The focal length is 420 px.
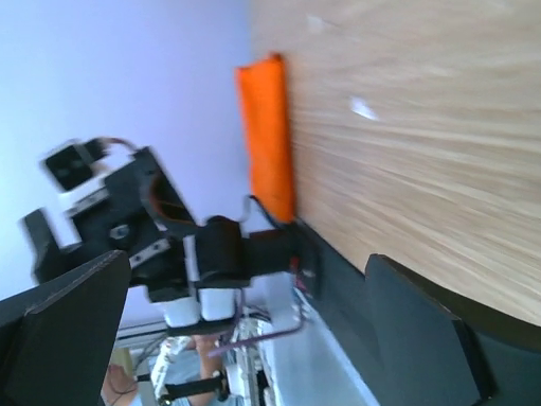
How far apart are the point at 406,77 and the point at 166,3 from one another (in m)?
0.626

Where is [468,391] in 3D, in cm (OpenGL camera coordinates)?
(3.9, -3.7, -8.1)

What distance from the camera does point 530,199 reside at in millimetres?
177

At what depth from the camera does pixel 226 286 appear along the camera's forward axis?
0.513 m

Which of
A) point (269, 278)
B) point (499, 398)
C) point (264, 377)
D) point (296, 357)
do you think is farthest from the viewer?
point (264, 377)

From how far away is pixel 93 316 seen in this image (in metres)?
0.116

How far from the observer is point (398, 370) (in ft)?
0.390

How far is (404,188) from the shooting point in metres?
0.278

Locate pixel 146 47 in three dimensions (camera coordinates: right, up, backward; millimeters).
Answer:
(-228, 286, -755)

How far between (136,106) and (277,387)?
665 mm

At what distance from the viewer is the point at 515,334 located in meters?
0.079

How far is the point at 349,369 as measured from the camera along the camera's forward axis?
0.426m

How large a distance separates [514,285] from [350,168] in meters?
0.185

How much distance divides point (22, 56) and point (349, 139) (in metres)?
0.650

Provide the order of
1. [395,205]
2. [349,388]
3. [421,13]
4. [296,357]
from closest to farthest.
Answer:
[421,13]
[395,205]
[349,388]
[296,357]

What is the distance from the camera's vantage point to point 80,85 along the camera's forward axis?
74.5 cm

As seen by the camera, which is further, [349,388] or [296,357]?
[296,357]

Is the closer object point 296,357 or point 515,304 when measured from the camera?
point 515,304

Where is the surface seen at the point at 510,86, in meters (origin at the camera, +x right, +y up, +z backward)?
(0.102, 0.049, -0.180)

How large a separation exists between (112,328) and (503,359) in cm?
11.0

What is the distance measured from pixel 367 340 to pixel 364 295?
0.041 metres

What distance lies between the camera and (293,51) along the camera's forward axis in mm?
472

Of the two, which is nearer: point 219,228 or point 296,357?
point 219,228
